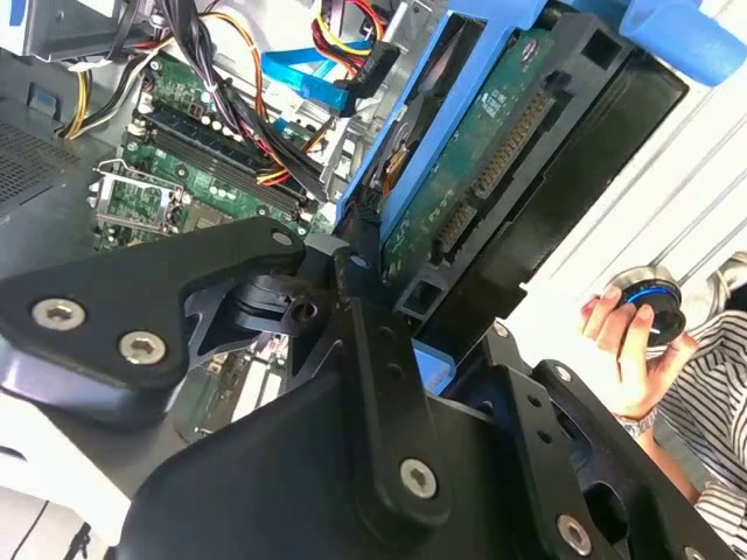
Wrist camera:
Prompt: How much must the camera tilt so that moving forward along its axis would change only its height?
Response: Approx. 31 deg

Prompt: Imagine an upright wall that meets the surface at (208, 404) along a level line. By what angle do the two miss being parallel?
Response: Approx. 30 deg

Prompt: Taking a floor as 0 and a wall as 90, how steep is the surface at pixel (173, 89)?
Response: Approx. 1 deg

